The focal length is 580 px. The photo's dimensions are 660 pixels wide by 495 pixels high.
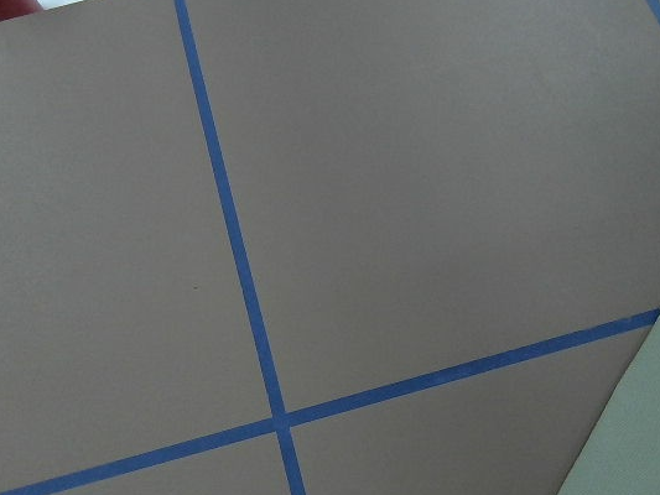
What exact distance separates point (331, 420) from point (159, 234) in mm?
195

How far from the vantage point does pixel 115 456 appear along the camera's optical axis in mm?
407

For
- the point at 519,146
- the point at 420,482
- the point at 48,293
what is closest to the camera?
the point at 420,482

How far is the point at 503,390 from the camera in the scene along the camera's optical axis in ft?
1.38

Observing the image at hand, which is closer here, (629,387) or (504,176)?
(629,387)

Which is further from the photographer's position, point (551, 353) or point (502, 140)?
point (502, 140)

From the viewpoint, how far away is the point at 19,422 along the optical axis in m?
0.41

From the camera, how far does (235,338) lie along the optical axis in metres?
0.43

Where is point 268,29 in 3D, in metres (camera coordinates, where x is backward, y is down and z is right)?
(-0.501, -0.191, -0.054)

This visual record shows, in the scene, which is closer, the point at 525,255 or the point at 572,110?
the point at 525,255

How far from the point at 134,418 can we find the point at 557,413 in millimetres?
304

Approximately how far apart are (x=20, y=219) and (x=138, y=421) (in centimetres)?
18.9

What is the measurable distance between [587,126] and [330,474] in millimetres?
340

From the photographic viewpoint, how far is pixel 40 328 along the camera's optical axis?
1.416 ft

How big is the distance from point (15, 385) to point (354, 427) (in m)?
0.25

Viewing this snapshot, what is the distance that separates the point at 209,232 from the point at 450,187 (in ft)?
0.64

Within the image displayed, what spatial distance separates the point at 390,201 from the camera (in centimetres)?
45.8

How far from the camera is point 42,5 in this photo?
0.60 metres

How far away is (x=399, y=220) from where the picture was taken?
45.4 cm

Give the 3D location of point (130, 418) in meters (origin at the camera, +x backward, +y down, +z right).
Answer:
(-0.414, 0.125, -0.145)

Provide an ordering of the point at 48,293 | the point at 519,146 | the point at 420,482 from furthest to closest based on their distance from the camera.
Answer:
the point at 519,146, the point at 48,293, the point at 420,482

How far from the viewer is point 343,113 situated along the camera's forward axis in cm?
47.9

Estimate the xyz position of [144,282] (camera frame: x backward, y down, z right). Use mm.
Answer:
(-441, 27, -144)
